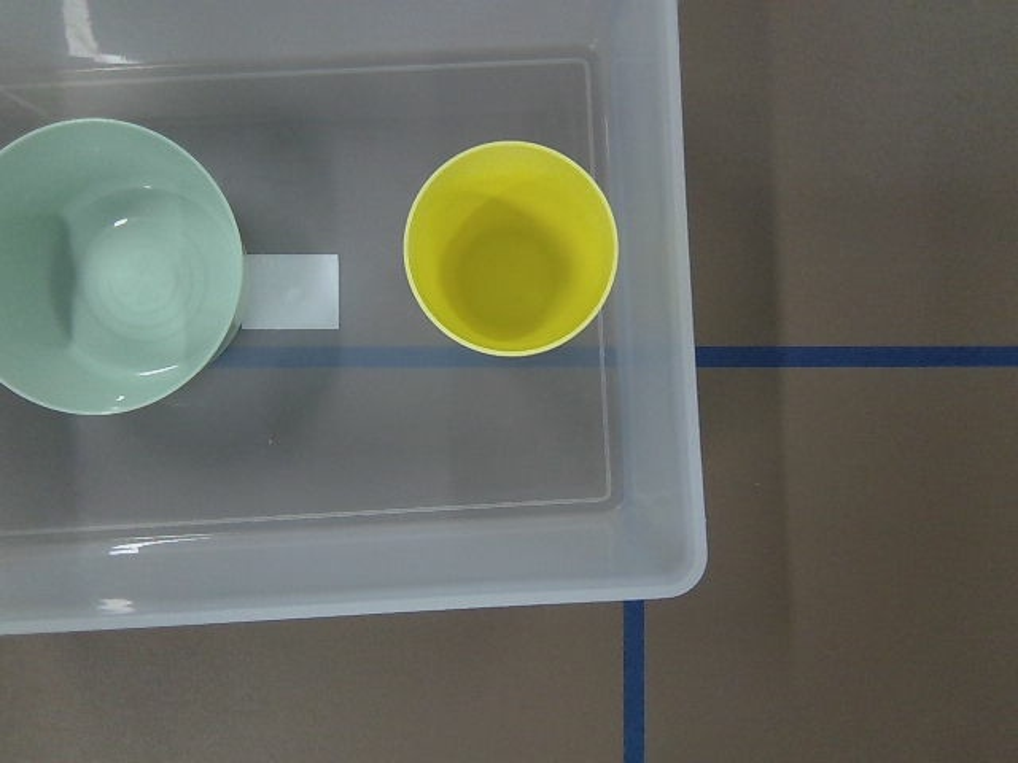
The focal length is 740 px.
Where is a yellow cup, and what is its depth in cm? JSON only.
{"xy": [511, 239], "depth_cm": 33.9}
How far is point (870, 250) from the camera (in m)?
0.350
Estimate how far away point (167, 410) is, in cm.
34.2
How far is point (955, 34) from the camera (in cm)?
35.0
